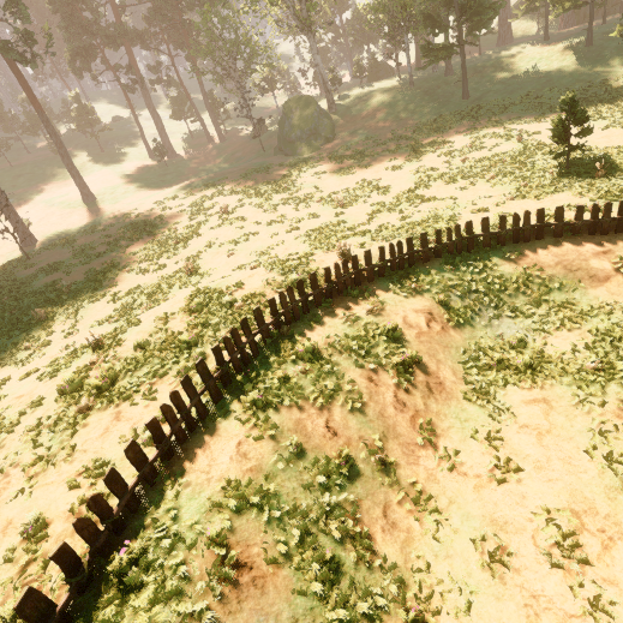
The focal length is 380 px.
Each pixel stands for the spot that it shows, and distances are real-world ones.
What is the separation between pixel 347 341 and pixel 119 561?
24.9 feet

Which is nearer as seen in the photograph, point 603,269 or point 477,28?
point 603,269

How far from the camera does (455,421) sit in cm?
1053

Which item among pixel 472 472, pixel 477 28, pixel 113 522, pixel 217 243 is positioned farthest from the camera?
pixel 477 28

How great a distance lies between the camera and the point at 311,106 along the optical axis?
39.5 m

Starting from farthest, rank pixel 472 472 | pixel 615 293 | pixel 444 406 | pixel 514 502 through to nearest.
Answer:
1. pixel 615 293
2. pixel 444 406
3. pixel 472 472
4. pixel 514 502

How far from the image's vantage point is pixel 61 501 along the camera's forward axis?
8.20 m

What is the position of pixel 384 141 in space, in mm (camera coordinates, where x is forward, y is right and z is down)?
(33991, 6641, -15491)

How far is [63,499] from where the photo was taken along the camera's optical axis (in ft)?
27.0

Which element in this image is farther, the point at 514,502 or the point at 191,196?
the point at 191,196

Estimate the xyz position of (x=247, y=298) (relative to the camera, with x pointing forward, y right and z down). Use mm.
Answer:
(14308, -2358, -523)

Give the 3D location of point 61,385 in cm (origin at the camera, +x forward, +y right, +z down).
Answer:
(1129, -719, 212)

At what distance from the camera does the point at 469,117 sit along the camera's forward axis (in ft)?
104

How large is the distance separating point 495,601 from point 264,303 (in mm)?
9952

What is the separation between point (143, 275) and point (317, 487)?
57.7 feet

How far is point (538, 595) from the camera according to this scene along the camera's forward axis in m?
7.25

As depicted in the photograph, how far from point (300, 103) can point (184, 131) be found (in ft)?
107

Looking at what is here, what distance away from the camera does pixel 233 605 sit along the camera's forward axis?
21.2 ft

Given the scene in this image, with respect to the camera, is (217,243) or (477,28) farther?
(477,28)

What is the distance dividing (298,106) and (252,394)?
127 feet

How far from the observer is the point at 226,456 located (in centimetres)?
871

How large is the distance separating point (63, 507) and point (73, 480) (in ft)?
2.11

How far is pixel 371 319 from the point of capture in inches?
504
